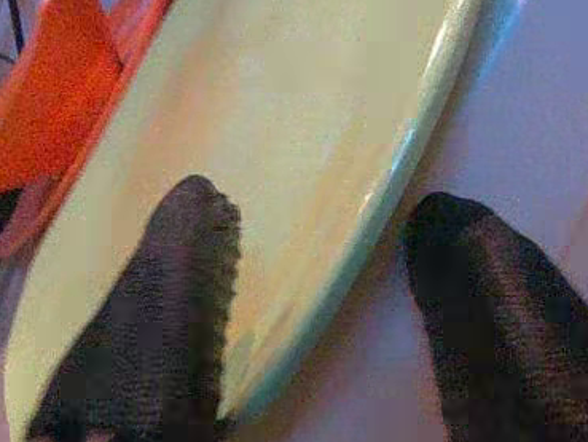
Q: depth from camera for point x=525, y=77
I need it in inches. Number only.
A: 4.2
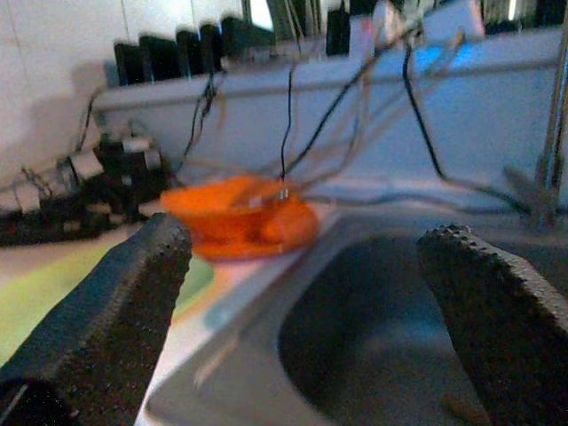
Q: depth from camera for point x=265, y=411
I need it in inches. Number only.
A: 8.2
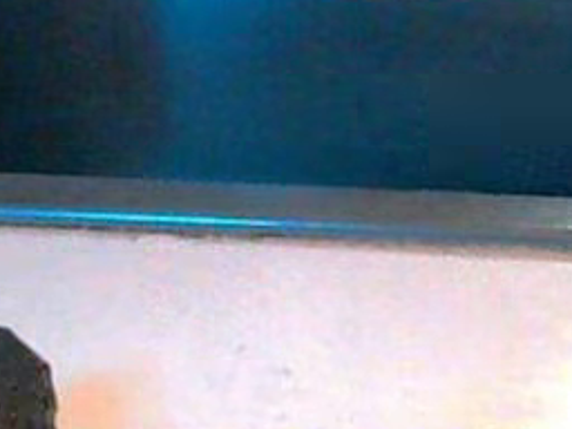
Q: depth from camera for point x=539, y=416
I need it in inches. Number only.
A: 4.8
